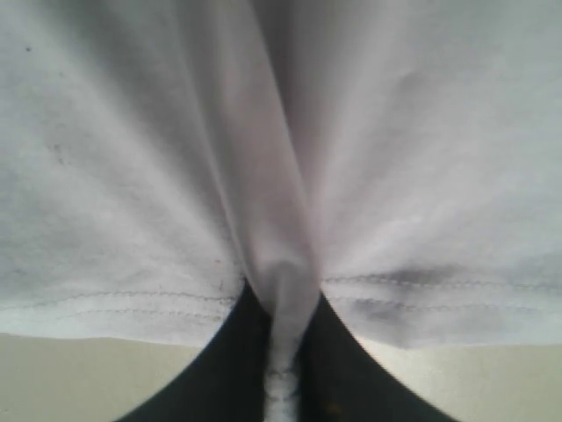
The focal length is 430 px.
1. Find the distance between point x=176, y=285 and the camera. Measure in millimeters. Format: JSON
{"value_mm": 120}
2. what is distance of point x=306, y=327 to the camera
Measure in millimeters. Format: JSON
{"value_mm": 90}
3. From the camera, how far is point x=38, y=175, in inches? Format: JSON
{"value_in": 4.2}
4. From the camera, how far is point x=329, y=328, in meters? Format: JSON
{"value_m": 0.091}
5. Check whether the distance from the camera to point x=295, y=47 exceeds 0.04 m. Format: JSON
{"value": true}
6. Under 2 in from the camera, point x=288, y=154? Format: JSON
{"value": false}
